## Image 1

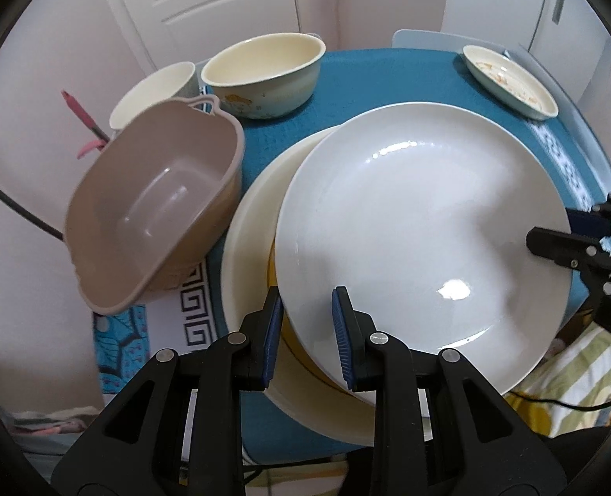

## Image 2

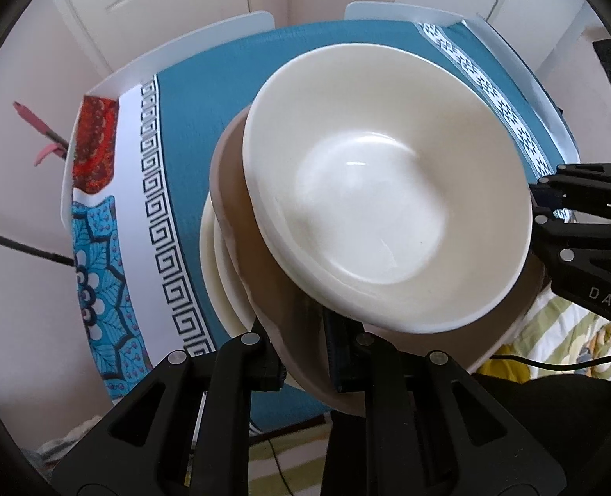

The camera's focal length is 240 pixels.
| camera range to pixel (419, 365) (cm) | 6.8 |
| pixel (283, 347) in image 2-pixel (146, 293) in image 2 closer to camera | pixel (283, 347) in image 2 |
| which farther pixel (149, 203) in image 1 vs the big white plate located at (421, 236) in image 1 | pixel (149, 203) in image 1 |
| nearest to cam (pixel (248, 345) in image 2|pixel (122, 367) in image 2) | pixel (248, 345) in image 2 |
